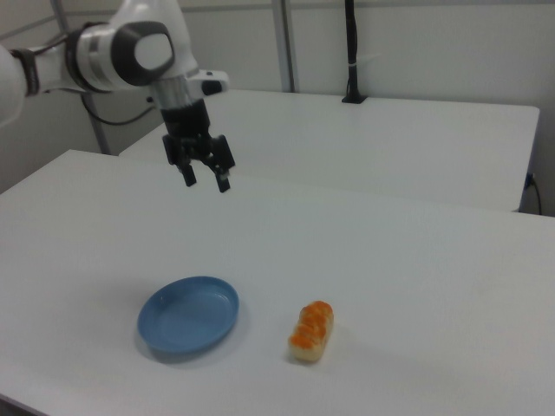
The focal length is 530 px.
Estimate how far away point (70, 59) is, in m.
0.773
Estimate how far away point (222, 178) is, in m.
0.917
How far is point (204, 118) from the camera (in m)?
0.891
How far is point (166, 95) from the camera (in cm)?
84.4
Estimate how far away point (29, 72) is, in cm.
73.2
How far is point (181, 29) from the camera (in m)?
0.823
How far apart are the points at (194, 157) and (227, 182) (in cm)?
7.4
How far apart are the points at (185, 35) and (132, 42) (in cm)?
12.1
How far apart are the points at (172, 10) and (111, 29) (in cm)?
10.9
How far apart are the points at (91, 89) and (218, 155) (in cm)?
22.2
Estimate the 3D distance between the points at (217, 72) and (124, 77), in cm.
18.3
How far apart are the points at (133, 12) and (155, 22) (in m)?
0.035
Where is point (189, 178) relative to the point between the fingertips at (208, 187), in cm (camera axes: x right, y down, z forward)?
-3.8, -1.9, 1.8
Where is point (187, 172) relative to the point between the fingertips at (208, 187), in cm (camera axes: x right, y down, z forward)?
-4.1, -3.0, 1.3
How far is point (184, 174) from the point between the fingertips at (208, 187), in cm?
5.3
